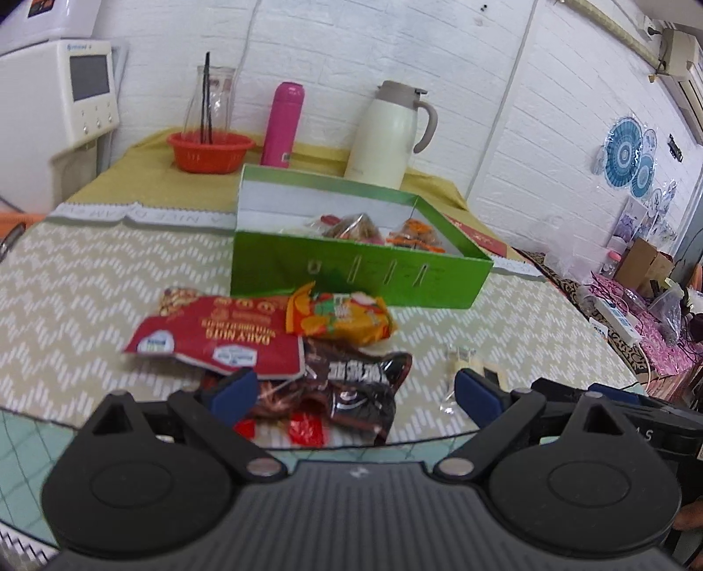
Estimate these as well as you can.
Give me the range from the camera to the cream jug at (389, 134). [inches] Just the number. 25.0
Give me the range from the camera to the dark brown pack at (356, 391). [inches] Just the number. 8.3
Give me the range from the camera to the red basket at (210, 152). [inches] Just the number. 19.9
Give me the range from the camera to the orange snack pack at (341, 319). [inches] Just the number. 10.6
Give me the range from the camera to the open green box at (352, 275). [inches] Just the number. 12.1
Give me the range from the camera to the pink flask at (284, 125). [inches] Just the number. 23.5
